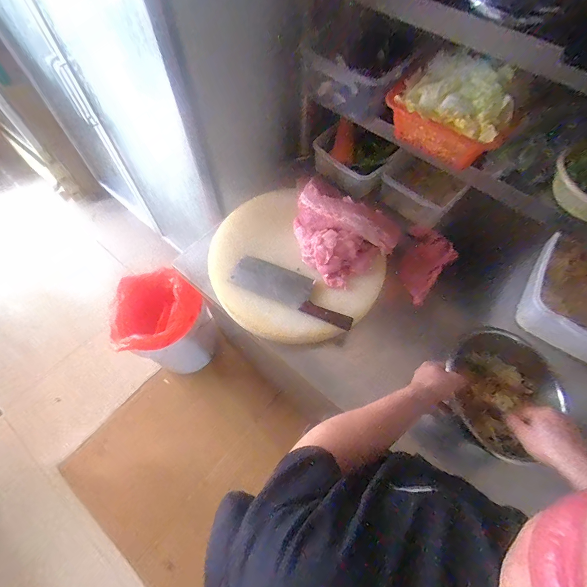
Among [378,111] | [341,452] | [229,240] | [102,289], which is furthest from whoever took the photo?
[102,289]

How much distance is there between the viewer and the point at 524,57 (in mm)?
492

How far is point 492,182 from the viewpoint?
2.151ft

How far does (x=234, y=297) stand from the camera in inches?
29.39

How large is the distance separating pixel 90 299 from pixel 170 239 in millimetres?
581

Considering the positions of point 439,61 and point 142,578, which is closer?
point 439,61

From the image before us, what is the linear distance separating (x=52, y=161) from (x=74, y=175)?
0.327ft

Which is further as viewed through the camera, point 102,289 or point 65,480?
point 102,289

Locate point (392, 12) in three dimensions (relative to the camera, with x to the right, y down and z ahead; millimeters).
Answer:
(155, -439, 520)

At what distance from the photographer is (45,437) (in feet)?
4.43

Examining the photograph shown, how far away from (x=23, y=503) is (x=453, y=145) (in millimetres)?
1821

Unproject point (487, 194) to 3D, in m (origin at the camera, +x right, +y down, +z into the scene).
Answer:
(0.400, -0.204, 0.684)

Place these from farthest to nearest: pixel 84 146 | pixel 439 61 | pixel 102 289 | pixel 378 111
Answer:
pixel 102 289 > pixel 84 146 > pixel 378 111 > pixel 439 61

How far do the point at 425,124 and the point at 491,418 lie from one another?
0.53 meters

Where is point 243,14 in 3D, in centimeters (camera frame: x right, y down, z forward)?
(-10.9, -60.6, 72.2)

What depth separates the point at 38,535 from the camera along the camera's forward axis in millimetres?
1240

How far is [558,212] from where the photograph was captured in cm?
61.0

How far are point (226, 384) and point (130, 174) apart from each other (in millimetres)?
944

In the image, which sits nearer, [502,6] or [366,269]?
[502,6]

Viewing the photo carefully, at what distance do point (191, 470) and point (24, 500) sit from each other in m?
0.61

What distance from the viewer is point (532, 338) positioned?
74.0cm

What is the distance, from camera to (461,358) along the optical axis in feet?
2.25

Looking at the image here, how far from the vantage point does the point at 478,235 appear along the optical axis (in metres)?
0.78
